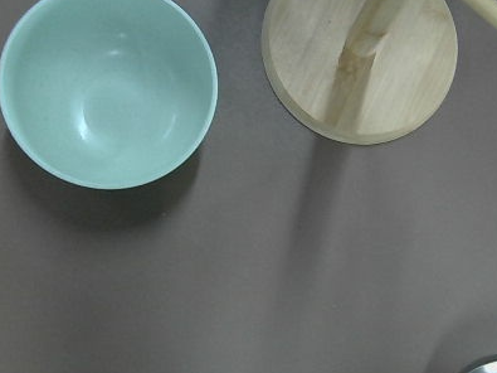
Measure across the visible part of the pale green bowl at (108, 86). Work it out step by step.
True span ≈ 13.3 cm
Edges: (33, 159), (181, 10)
Span in the image = sqrt((181 - 33)^2 + (159 - 10)^2) = 210 px
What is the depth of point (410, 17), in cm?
43.9
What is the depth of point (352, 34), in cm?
41.0
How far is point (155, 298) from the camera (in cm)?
41.0
